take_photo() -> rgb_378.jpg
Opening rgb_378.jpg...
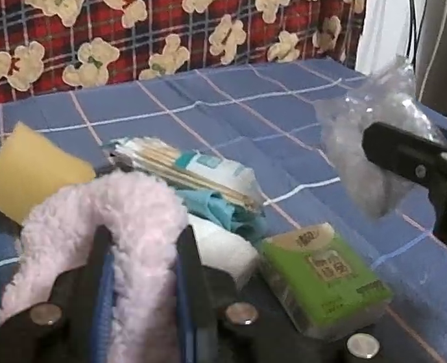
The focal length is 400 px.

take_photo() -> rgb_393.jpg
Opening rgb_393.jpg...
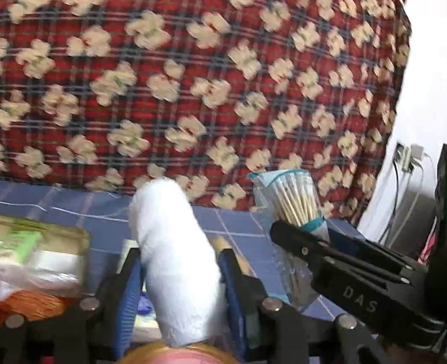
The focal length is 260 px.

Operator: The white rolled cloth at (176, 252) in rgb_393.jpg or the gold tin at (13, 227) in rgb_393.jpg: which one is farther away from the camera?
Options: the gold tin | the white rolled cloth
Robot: the gold tin
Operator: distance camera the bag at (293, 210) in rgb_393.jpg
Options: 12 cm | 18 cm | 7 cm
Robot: 18 cm
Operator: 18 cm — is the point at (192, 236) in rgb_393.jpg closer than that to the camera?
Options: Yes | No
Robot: Yes
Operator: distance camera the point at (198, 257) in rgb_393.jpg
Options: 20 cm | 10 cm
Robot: 10 cm
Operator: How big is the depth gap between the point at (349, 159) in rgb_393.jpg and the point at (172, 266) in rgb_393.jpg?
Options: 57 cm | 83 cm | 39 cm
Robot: 57 cm
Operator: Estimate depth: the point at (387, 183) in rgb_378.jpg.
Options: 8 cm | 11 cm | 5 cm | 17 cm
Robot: 17 cm
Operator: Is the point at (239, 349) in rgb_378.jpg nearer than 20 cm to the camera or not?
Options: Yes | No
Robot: Yes
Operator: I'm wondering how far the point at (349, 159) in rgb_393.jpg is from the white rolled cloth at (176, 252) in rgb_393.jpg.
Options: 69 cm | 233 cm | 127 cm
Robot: 69 cm
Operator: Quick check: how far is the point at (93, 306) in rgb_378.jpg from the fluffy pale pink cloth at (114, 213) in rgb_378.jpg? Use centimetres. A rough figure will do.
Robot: 4 cm.
